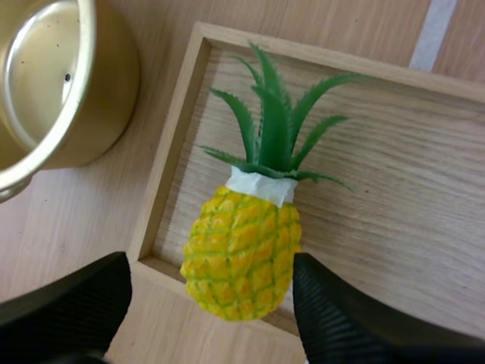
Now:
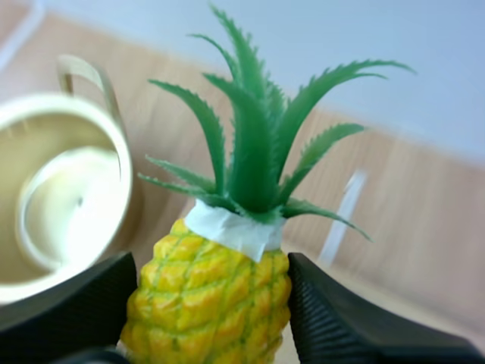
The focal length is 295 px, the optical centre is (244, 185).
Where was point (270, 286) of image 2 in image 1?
moved
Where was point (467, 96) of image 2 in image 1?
out of view
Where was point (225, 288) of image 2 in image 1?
moved
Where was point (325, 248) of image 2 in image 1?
[432, 36]
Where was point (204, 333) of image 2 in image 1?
moved
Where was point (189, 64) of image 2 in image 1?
out of view
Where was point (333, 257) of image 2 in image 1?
[449, 48]
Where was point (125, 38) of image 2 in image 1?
out of view
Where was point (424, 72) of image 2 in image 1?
out of view
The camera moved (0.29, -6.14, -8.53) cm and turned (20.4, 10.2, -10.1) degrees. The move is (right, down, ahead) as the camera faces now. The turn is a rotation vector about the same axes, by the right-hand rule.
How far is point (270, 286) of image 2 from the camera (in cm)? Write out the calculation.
Match in image 1: it moved, so can't triangulate
Estimated depth ≈ 9.7 cm
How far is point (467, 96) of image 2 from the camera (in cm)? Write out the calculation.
Match in image 1: out of view, so can't triangulate
Estimated depth ≈ 24.9 cm
